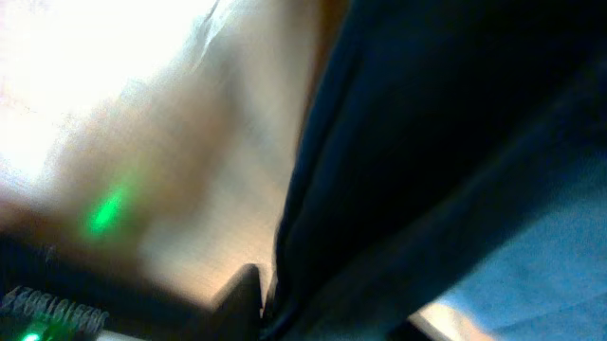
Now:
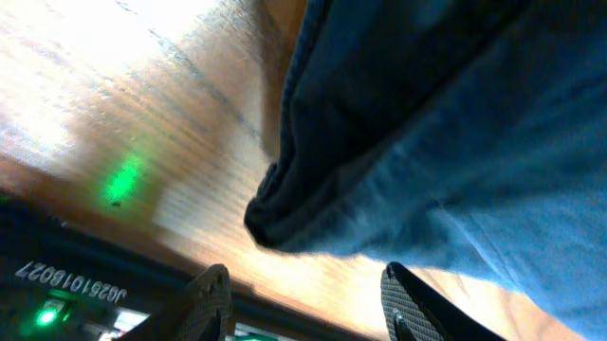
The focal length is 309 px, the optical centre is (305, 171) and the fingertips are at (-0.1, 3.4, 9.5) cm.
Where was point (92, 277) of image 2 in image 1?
[74, 304]
